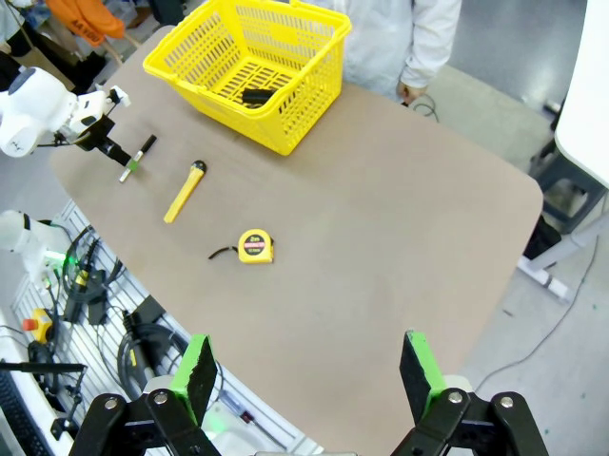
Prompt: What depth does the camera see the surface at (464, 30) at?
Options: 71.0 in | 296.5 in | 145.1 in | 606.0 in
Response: 71.0 in

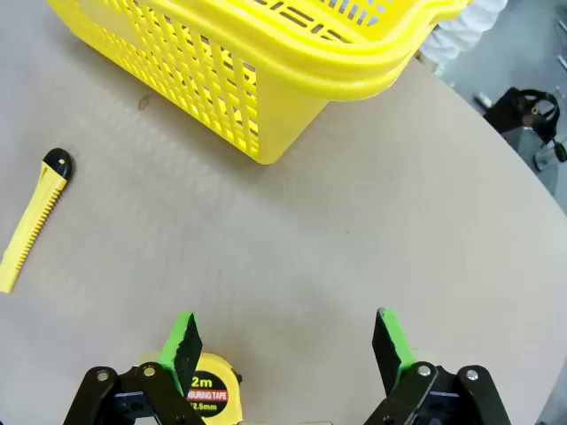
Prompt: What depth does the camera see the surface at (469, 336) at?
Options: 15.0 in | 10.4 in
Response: 10.4 in

